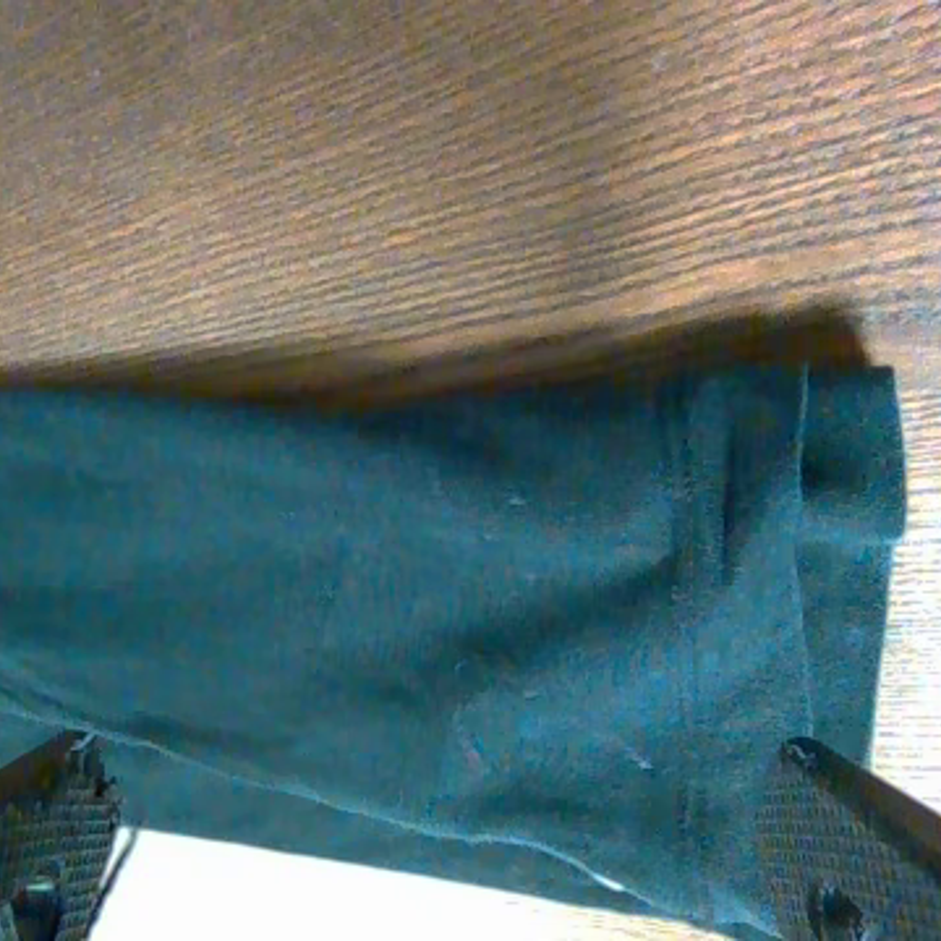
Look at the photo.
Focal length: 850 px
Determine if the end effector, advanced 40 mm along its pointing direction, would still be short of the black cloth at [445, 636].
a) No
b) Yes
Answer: b
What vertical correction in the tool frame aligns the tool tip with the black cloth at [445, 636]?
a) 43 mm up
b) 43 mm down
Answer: b
